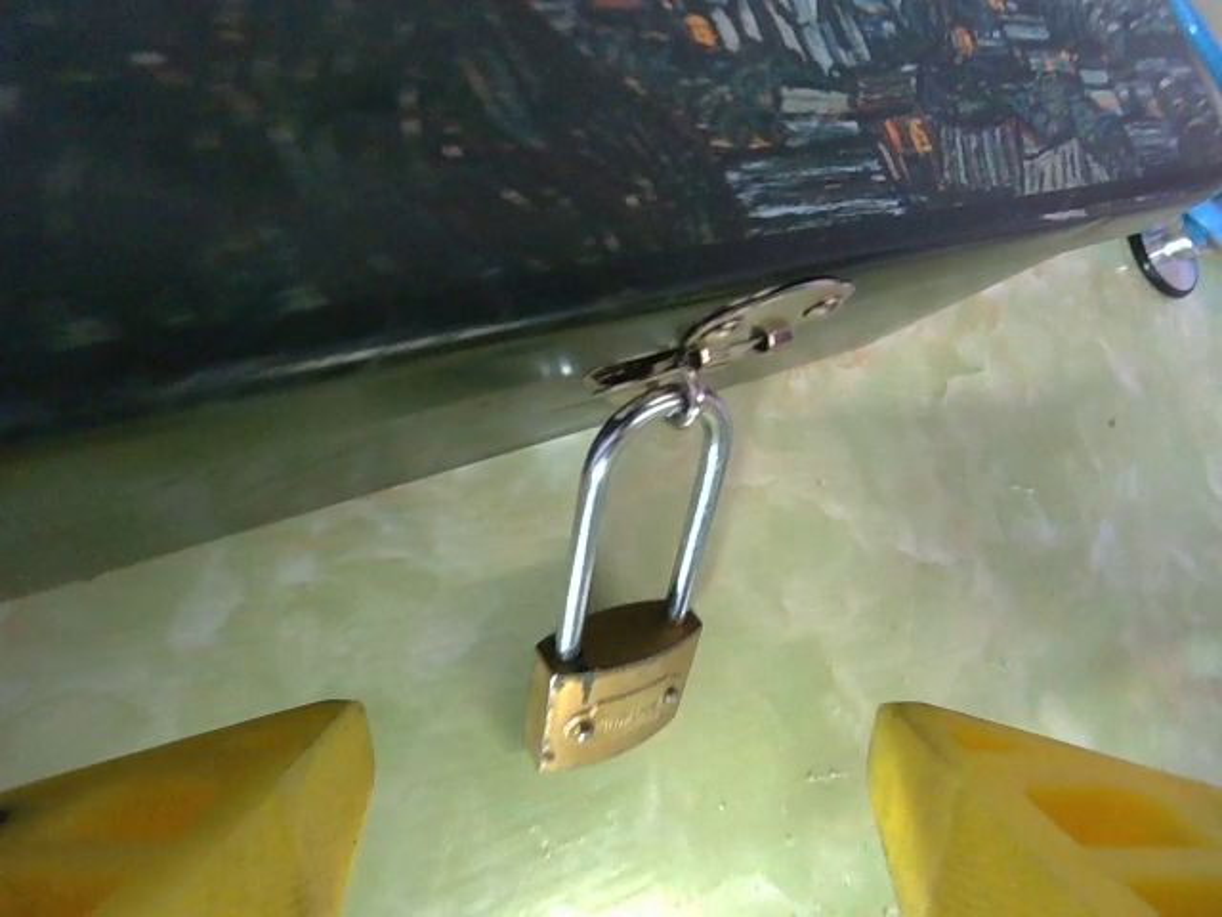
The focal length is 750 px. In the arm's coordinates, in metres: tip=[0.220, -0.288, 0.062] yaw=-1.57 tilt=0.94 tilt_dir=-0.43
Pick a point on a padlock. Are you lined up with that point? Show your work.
Padlock: pixel (608, 679)
Spot straight below the gripper: (528, 692)
Error right in the image ≈ 0.011 m
Error up in the image ≈ 0.002 m
Image right, in the arm's axes = (cos(yaw), sin(yaw)) = (cos(-1.57), sin(-1.57)) = (0.001, -1.000)
Image up, in the arm's axes = (-sin(yaw), cos(yaw)) = (1.000, 0.001)
Move = error right × image right + error up × image up = 0.011 × (0.001, -1.000) + 0.002 × (1.000, 0.001) = (0.002, -0.011) m
Target = tip + move = (0.220, -0.288) + (0.002, -0.011) = (0.222, -0.299) m
Length of the move = √(0.002² + (-0.011)²) = 0.011 m
Lined up (within 0.02 m)? 0.011 < 0.02, so yes
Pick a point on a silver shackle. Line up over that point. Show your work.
Silver shackle: pixel (690, 402)
Spot straight below the gripper: (528, 692)
Error right in the image ≈ 0.004 m
Error up in the image ≈ 0.036 m
Image right, in the arm's axes = (cos(yaw), sin(yaw)) = (cos(-1.57), sin(-1.57)) = (0.001, -1.000)
Image up, in the arm's axes = (-sin(yaw), cos(yaw)) = (1.000, 0.001)
Move = error right × image right + error up × image up = 0.004 × (0.001, -1.000) + 0.036 × (1.000, 0.001) = (0.036, -0.004) m
Target = tip + move = (0.220, -0.288) + (0.036, -0.004) = (0.256, -0.292) m
Length of the move = √(0.036² + (-0.004)²) = 0.036 m
Lined up to begin with (within 0.02 m)? 0.036 ≥ 0.02, so no
